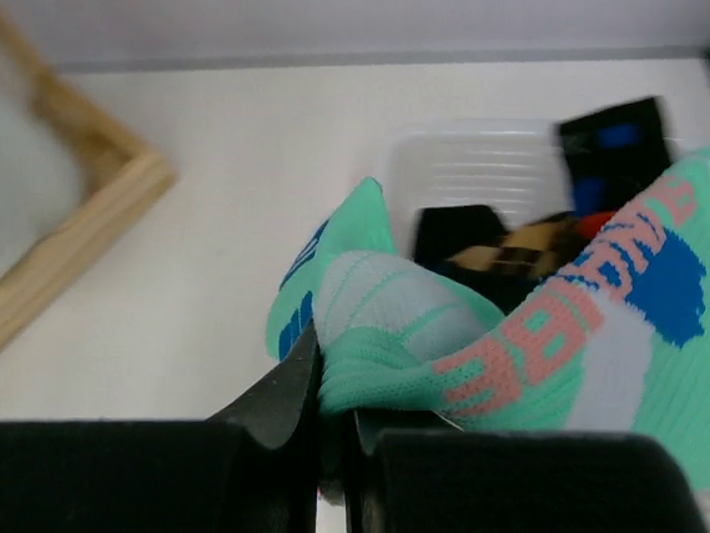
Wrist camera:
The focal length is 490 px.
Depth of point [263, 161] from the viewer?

It's roughly 52.8cm from the lens.

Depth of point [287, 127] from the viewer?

It's roughly 54.4cm from the lens.

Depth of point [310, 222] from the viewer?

It's roughly 49.5cm from the lens.

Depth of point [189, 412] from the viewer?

It's roughly 42.7cm from the lens.

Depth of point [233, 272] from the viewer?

It's roughly 47.8cm from the lens.

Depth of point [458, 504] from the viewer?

It's roughly 3.1cm from the lens.

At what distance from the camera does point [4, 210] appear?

39.0cm, roughly.

